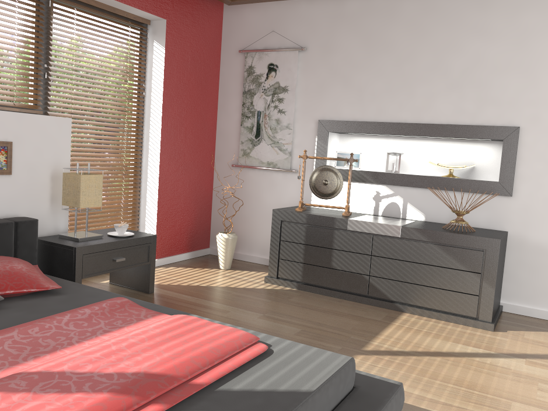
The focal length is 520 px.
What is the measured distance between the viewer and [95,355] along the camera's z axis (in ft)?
5.66

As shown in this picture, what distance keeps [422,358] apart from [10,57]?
318cm

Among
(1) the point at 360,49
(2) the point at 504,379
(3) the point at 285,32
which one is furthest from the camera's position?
(3) the point at 285,32

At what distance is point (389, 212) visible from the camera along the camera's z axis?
14.0ft

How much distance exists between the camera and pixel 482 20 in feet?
12.6

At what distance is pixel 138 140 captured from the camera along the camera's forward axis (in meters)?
4.42

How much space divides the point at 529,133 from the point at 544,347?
1508 mm

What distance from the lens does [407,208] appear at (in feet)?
13.8

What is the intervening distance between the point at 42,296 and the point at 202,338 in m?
0.98

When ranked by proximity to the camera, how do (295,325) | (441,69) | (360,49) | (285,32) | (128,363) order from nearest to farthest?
(128,363) → (295,325) → (441,69) → (360,49) → (285,32)

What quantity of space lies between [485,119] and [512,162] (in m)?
0.37

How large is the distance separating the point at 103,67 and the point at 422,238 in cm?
276

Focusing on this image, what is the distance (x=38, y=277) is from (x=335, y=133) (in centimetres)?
288

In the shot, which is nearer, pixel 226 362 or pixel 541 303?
pixel 226 362

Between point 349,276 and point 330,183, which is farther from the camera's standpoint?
point 330,183

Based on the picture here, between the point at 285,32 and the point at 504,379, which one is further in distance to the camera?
the point at 285,32

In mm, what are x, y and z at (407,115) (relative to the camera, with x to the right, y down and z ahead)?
(1071, -721, 4163)

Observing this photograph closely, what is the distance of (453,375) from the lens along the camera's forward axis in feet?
8.71

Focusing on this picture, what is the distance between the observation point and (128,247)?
3.45 metres

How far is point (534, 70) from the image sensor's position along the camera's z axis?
12.1 ft

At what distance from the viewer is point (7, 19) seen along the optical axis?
3.30 meters

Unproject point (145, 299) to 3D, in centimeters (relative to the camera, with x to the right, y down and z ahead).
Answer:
(-88, 64, 357)

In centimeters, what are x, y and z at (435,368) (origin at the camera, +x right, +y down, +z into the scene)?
(84, 85, 273)
